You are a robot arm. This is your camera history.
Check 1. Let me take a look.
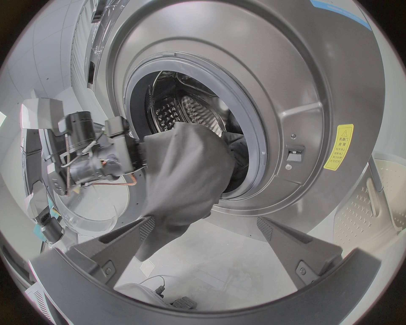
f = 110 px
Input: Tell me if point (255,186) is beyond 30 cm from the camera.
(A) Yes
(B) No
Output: (B)
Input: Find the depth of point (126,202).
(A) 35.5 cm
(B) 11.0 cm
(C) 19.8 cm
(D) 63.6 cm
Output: (A)
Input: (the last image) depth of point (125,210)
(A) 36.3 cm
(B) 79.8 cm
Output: (A)
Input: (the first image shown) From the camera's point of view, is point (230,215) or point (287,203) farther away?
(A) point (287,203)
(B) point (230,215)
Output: (B)
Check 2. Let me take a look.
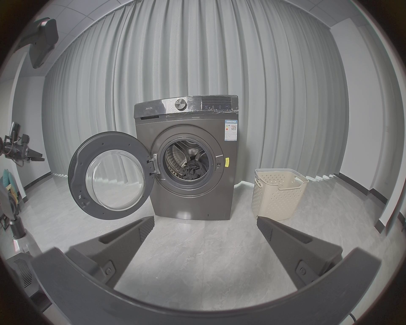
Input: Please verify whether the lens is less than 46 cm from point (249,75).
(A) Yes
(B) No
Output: (B)
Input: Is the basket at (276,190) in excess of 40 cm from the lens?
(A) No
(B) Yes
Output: (B)
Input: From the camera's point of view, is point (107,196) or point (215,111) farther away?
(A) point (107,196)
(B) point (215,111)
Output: (A)
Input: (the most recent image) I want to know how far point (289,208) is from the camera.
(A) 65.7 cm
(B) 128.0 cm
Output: (A)
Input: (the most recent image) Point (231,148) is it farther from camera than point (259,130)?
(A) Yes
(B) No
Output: (B)
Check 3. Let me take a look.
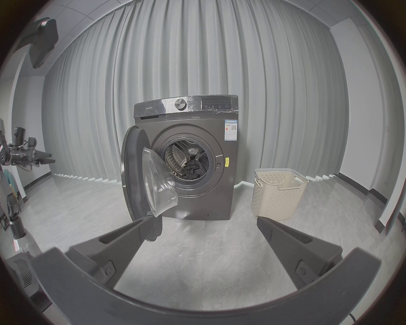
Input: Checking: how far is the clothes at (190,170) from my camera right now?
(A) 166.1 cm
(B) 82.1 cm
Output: (B)
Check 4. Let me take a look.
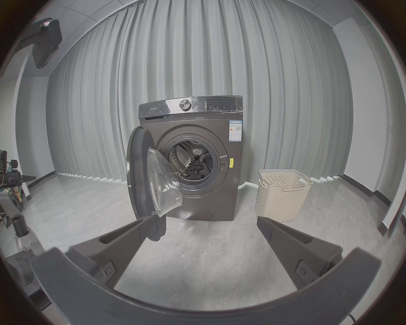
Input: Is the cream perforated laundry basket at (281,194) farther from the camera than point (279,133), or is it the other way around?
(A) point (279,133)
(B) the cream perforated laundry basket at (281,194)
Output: (A)
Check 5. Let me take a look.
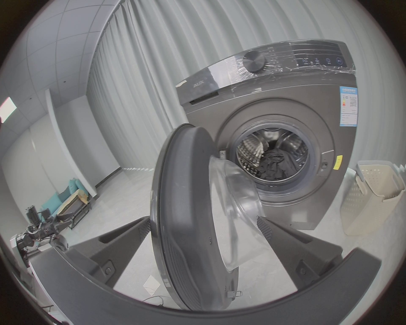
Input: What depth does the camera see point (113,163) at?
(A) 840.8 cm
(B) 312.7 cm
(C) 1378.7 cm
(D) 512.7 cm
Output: (B)
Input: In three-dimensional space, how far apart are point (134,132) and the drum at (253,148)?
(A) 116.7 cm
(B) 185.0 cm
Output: (B)
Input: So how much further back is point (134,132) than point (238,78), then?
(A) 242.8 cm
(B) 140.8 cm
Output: (B)
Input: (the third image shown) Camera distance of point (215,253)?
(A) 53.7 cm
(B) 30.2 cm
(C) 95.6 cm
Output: (A)
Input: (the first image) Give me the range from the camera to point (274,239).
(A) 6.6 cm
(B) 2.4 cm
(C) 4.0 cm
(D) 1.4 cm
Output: (A)
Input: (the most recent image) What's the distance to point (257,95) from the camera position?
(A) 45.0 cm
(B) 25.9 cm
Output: (B)
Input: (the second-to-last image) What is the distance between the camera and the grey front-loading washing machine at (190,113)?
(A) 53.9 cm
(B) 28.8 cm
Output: (A)
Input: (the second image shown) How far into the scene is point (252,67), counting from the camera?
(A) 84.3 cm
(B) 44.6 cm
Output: (A)
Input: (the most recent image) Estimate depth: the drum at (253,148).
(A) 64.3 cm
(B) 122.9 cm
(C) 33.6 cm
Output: (A)
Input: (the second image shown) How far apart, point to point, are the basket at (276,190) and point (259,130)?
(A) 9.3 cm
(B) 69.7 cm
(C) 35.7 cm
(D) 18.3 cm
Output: (B)
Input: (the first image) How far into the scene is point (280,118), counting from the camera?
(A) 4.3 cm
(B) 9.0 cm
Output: (B)
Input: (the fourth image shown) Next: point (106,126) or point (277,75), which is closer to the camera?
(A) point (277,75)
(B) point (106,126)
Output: (A)
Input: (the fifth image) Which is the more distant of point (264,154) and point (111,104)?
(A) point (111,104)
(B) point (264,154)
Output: (A)
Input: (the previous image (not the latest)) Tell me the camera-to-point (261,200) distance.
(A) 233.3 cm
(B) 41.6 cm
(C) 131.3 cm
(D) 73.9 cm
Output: (D)
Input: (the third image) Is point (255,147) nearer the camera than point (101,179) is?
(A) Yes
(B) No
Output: (A)
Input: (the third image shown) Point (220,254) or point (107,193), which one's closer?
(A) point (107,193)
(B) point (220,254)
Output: (B)
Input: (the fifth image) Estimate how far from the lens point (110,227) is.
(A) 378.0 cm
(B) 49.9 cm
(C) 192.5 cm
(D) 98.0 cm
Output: (D)
